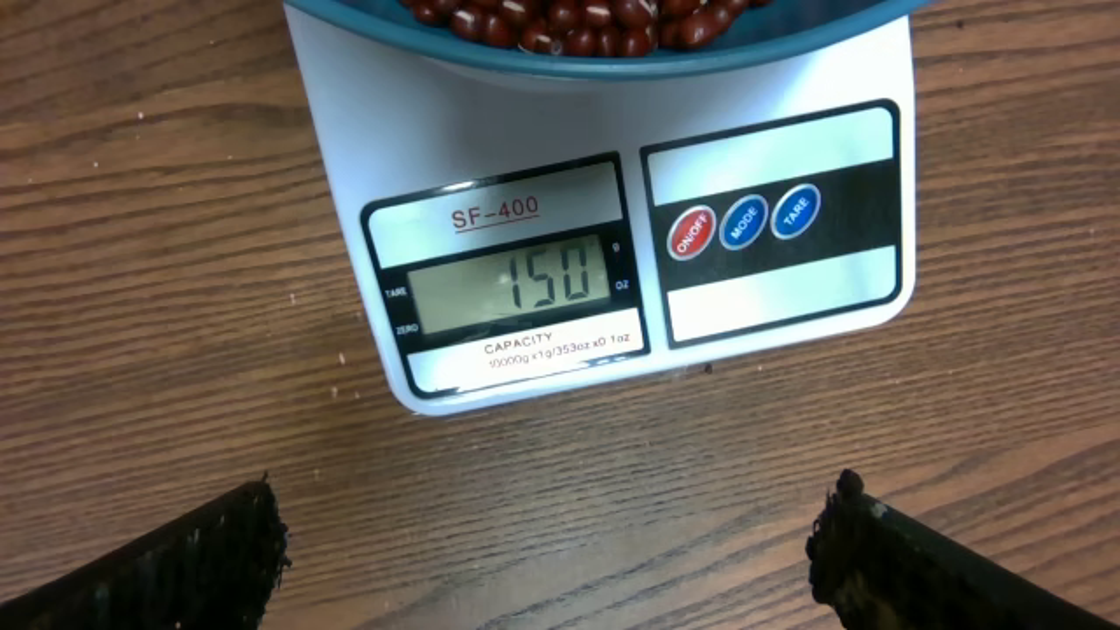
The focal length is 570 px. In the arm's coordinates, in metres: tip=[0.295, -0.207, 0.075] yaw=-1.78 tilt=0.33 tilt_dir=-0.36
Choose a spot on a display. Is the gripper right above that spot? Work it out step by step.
Display: pixel (508, 282)
Going straight down, the gripper lands at: (547, 402)
Offset right in the picture ~ -0.010 m
Offset up in the picture ~ 0.035 m
Picture right, in the arm's axes = (cos(yaw), sin(yaw)) = (cos(-1.78), sin(-1.78)) = (-0.208, -0.978)
Picture up, in the arm's axes = (-sin(yaw), cos(yaw)) = (0.978, -0.208)
Move = offset right * picture right + offset up * picture up = -0.010 * (-0.208, -0.978) + 0.035 * (0.978, -0.208) = (0.036, 0.003) m
Goal = tip + move = (0.295, -0.207) + (0.036, 0.003) = (0.331, -0.204) m
Length of the move = sqrt(0.036**2 + 0.003**2) = 0.036 m
Lined up (within 0.02 m)? 0.036 >= 0.02, so no
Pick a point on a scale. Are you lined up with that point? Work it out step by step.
Scale: pixel (525, 140)
Going straight down, the gripper lands at: (547, 402)
Offset right in the picture ~ -0.006 m
Offset up in the picture ~ 0.070 m
Picture right, in the arm's axes = (cos(yaw), sin(yaw)) = (cos(-1.78), sin(-1.78)) = (-0.208, -0.978)
Picture up, in the arm's axes = (-sin(yaw), cos(yaw)) = (0.978, -0.208)
Move = offset right * picture right + offset up * picture up = -0.006 * (-0.208, -0.978) + 0.070 * (0.978, -0.208) = (0.070, -0.009) m
Goal = tip + move = (0.295, -0.207) + (0.070, -0.009) = (0.365, -0.216) m
Length of the move = sqrt(0.070**2 + (-0.009)**2) = 0.071 m
Lined up (within 0.02 m)? 0.071 >= 0.02, so no
